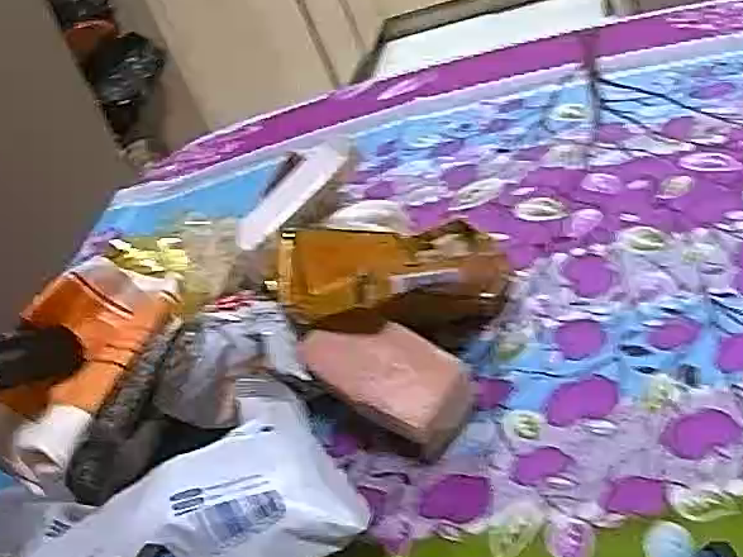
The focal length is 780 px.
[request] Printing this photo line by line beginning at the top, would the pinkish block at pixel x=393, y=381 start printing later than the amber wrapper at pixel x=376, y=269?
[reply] yes
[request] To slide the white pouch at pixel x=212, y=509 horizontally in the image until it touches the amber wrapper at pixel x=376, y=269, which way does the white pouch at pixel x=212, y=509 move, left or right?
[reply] right
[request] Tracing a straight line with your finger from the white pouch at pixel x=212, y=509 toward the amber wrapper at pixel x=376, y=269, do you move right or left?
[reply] right
